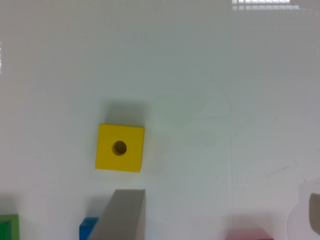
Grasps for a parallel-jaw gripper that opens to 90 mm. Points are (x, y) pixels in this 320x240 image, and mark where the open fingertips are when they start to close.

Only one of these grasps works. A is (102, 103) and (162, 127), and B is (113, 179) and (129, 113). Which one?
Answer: B

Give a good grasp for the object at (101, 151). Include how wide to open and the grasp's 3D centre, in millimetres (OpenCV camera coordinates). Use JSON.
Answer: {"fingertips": [[90, 143], [152, 149]], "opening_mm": 72, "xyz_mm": [-46, 32, 360]}

